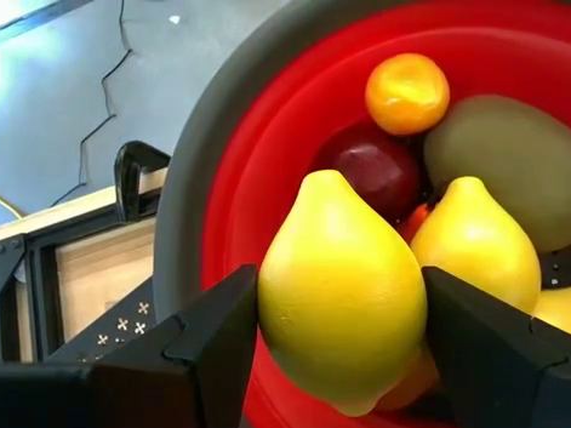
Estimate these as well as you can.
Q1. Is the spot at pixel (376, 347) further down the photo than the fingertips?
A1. yes

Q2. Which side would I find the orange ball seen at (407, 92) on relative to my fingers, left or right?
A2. right

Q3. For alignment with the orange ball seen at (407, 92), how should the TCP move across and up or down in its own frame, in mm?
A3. right 29 mm, then up 51 mm

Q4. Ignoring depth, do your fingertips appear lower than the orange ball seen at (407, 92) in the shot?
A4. yes

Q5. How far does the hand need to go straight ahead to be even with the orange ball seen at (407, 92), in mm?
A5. 56 mm

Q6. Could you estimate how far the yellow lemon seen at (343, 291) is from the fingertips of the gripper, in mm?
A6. 27 mm

